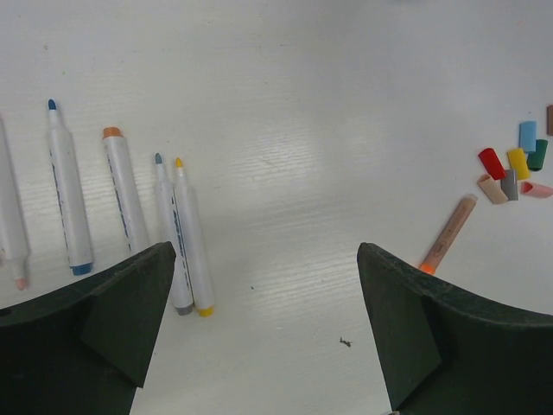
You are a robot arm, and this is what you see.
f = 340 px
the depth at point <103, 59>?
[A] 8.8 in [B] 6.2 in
[A] 8.8 in
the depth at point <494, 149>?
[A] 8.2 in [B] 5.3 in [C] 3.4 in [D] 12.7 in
[D] 12.7 in
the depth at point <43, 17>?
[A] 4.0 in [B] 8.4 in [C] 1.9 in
[B] 8.4 in
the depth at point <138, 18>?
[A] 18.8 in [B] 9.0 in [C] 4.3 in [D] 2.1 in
[B] 9.0 in
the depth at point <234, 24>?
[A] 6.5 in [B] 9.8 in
[B] 9.8 in
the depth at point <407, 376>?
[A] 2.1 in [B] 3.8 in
[B] 3.8 in
